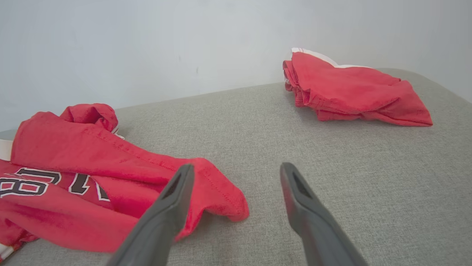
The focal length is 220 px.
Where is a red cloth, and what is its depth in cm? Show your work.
Position in the image: (350, 93)
Endpoints: (287, 80), (429, 114)
Apparent size = sqrt((429 - 287)**2 + (114 - 80)**2) = 146 px
Real size ~ 17.3 cm
Depth = focal length * real size / apparent size = 220 * 17.3 / 146 = 26.1 cm
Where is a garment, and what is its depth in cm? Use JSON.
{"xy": [80, 183], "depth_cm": 21.4}
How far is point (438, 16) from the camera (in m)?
0.46
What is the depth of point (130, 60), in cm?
51.0
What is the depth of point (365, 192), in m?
0.19
